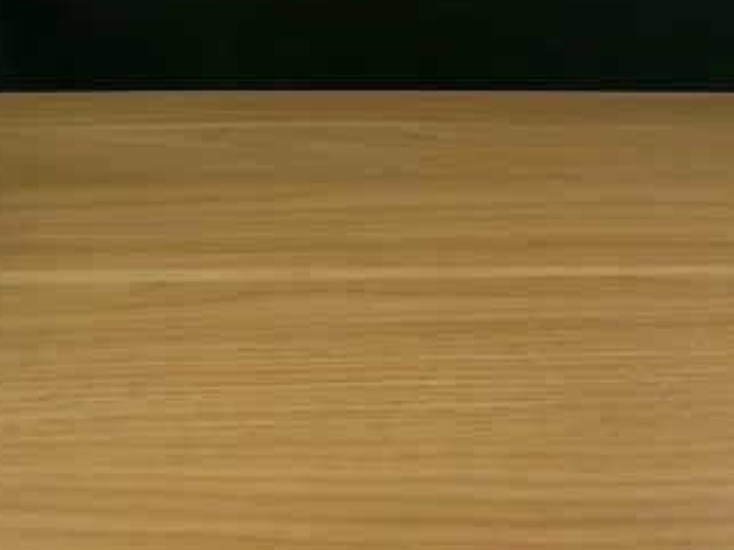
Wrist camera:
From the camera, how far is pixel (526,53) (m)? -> 0.731 metres.
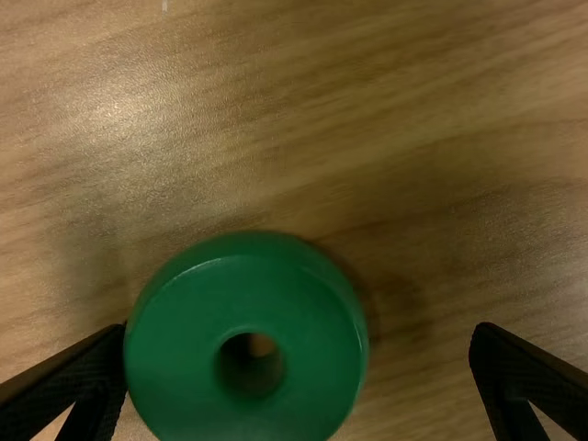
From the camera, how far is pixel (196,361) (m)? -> 0.077 metres.
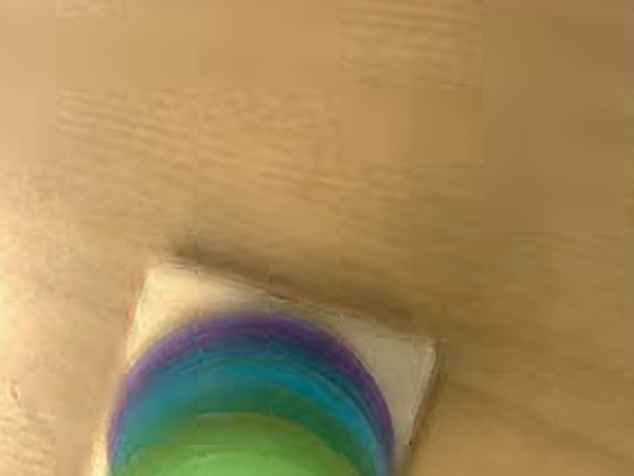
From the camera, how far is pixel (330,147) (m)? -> 0.261 metres.
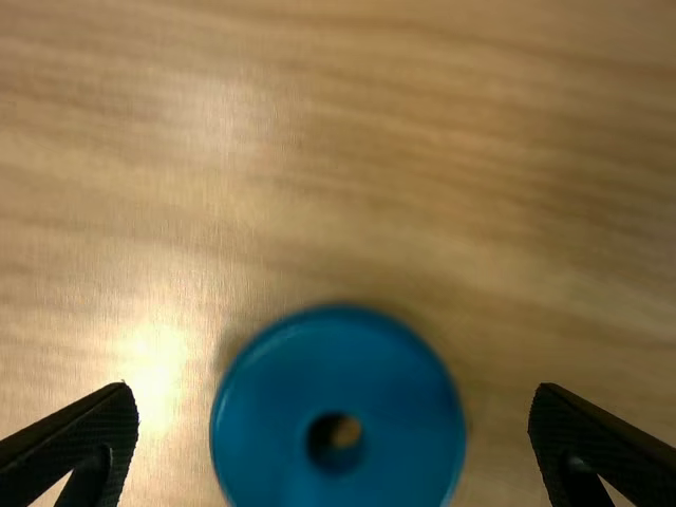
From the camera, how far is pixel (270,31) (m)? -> 0.124 metres.
